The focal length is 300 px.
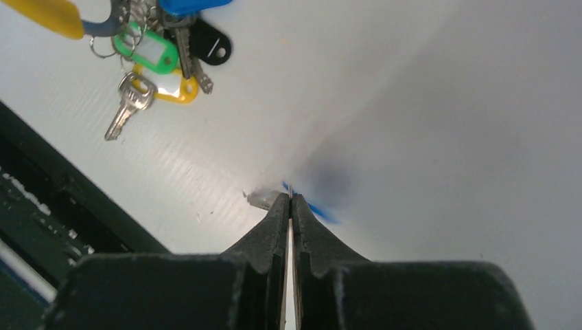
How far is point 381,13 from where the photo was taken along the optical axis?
0.578 feet

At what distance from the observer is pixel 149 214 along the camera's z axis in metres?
0.210

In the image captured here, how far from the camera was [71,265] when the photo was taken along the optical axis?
0.221m

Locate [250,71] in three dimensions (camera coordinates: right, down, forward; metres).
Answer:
(-0.028, -0.061, 0.190)

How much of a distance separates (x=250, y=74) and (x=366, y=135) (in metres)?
0.083

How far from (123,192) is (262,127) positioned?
113 mm

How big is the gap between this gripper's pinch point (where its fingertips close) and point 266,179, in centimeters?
5.0

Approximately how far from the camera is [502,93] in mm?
171

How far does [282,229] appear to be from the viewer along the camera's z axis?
0.098 meters

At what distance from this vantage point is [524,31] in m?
0.166

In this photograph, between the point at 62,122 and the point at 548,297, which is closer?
the point at 548,297

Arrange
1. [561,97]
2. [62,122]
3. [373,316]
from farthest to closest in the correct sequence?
1. [62,122]
2. [561,97]
3. [373,316]

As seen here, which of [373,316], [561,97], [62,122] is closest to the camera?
[373,316]

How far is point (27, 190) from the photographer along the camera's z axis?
0.221 metres

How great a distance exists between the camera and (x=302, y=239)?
0.088 metres

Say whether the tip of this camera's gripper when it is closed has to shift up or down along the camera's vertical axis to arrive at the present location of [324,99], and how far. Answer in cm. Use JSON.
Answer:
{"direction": "up", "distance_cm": 5.8}

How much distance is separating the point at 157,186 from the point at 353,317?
0.672 feet

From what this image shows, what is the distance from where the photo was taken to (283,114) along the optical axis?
190 mm

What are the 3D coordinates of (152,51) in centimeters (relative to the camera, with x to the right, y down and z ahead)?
(-9.3, -7.4, 19.2)

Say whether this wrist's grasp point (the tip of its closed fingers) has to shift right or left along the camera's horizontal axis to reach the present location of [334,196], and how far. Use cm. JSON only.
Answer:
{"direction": "right", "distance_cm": 2.8}

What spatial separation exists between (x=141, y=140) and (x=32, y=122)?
0.089 meters

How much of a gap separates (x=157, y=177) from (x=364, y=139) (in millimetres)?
144

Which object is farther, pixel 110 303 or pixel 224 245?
pixel 224 245

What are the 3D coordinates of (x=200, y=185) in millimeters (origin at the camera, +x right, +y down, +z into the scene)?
(-64, 14, 203)

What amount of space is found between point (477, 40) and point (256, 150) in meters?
0.148

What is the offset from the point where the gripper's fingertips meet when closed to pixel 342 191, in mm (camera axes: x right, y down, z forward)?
(33, 0, 40)

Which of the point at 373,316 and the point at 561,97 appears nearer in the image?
the point at 373,316
